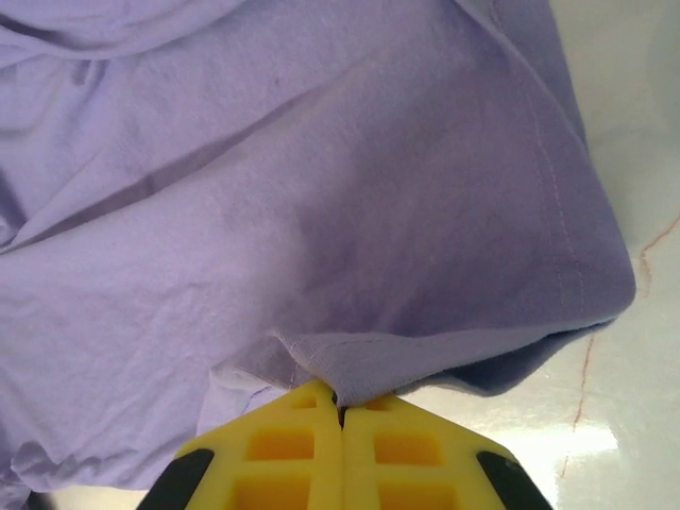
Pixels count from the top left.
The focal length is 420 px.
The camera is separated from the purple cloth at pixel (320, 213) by 18.2 cm.
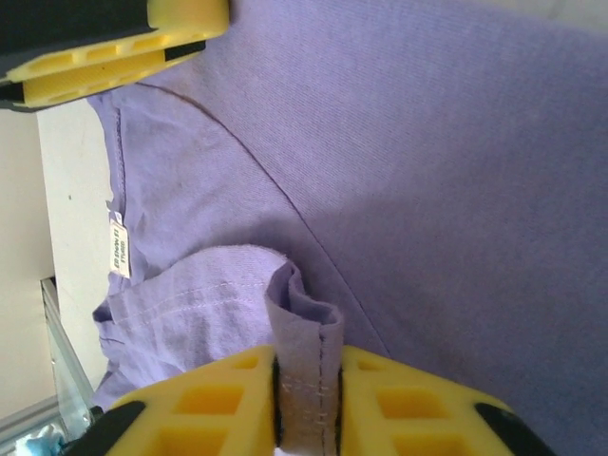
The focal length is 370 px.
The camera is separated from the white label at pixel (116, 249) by 24.3 cm.
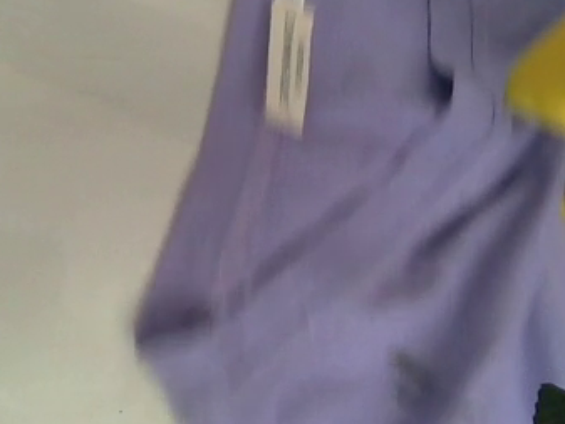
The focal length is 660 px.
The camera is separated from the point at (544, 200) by 23.9 cm.
